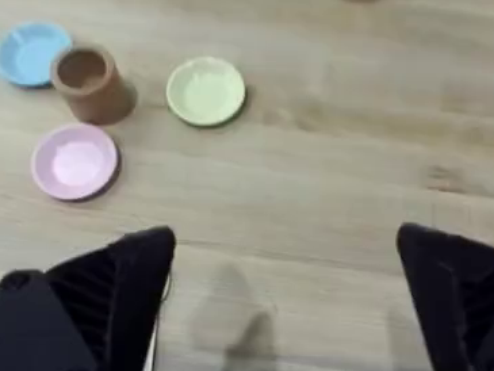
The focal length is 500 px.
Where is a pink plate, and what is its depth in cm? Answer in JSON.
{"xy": [75, 161], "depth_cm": 47.6}
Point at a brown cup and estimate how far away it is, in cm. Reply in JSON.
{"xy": [90, 83], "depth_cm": 49.3}
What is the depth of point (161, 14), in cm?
55.0
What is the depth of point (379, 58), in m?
0.539
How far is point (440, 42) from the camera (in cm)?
55.0
